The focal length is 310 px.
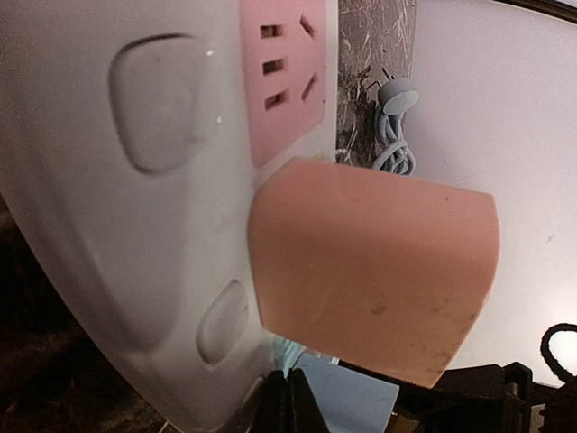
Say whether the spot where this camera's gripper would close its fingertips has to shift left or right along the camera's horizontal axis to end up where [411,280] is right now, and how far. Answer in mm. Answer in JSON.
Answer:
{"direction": "right", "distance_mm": 18}

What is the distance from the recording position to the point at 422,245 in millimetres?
45

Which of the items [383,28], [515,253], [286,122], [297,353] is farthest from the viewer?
[515,253]

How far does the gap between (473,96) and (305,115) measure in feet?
2.133

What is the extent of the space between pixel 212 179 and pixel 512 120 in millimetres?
697

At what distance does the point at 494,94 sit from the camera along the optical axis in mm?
505

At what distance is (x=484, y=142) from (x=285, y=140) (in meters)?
0.654

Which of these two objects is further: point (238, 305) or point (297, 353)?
point (297, 353)

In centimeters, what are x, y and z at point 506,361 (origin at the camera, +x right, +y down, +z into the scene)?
(58.1, 37.0, 58.9)

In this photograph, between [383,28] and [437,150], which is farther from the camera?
[437,150]

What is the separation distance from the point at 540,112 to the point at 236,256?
72.3 cm

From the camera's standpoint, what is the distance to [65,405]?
0.054 m

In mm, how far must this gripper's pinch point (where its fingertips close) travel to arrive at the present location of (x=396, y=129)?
267

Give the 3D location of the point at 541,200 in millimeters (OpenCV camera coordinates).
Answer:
(559, -36, 499)

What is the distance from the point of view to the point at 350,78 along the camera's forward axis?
0.185 metres

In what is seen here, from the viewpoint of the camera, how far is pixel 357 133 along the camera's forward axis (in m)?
0.229

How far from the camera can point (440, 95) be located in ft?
1.834

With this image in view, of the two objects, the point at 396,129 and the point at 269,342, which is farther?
the point at 396,129

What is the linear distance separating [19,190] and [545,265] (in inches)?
31.66

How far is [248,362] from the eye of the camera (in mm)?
74

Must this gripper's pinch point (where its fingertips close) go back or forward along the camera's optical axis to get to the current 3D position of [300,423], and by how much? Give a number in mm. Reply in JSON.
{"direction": "back", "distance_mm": 31}

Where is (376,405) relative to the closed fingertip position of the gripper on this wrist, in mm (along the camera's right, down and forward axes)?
(32, 15, 3)

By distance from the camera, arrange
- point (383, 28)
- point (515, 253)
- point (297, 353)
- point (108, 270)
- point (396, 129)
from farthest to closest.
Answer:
1. point (515, 253)
2. point (396, 129)
3. point (383, 28)
4. point (297, 353)
5. point (108, 270)

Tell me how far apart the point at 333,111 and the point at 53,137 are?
69 mm

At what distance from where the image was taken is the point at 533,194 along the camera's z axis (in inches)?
19.94

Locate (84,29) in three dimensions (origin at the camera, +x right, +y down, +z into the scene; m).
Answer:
(-0.021, -0.020, 0.024)

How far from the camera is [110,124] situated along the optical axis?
3.1 cm
